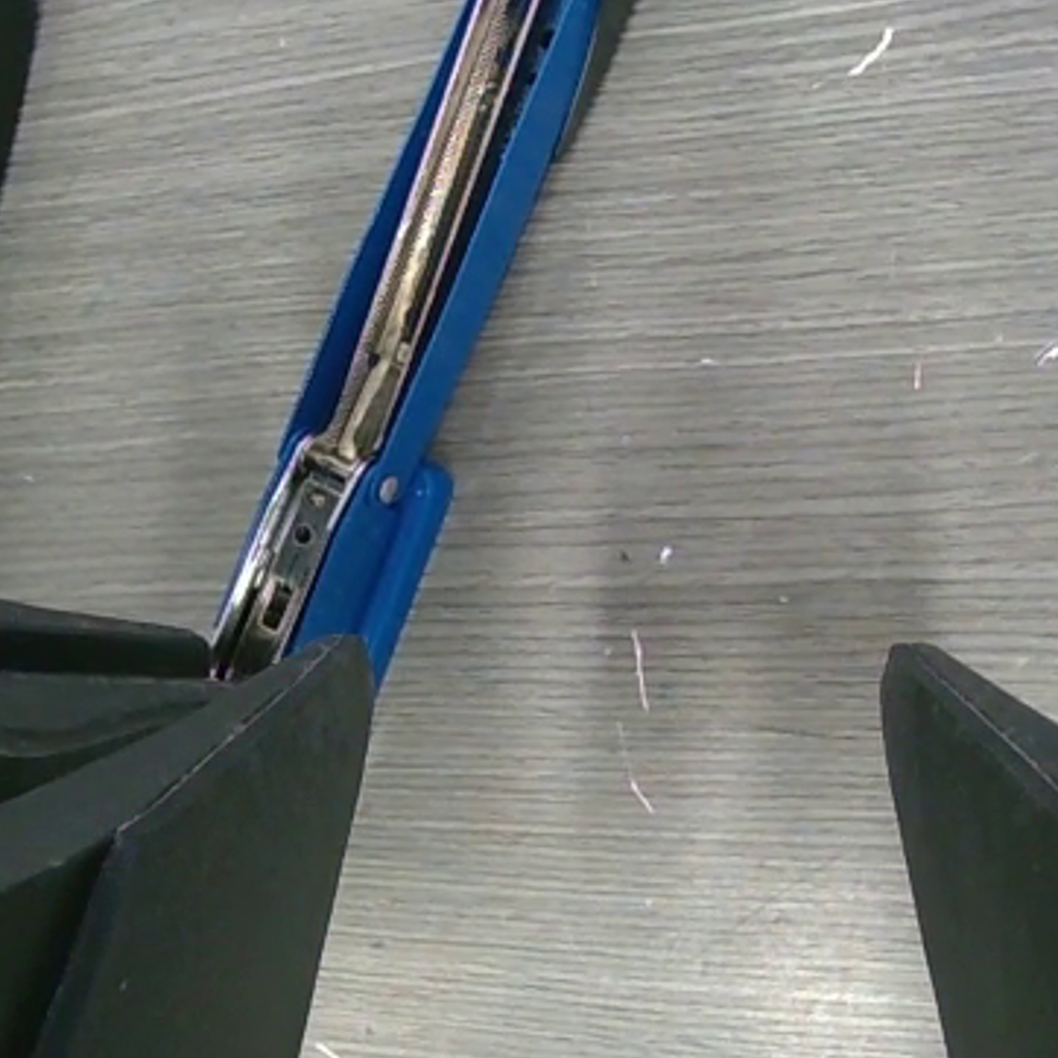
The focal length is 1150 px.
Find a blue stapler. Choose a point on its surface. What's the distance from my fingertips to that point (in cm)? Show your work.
Where the fingertips would meet: pixel (622, 668), depth ≈ 14.9 cm
Blue stapler: pixel (346, 530), depth ≈ 23.5 cm
Forward = object depth − fingertip depth = 23.5 − 14.9 = 8.6 cm
Right of the fingertips ≈ -5.8 cm
Down from the fingertips ≈ -1.8 cm
Total distance = √(forward² + right² + down²) = √(8.6² + (-5.8)² + (-1.8)²) = 10.5 cm
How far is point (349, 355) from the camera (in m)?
0.239
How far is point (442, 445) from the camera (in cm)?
25.8
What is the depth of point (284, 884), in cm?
11.8
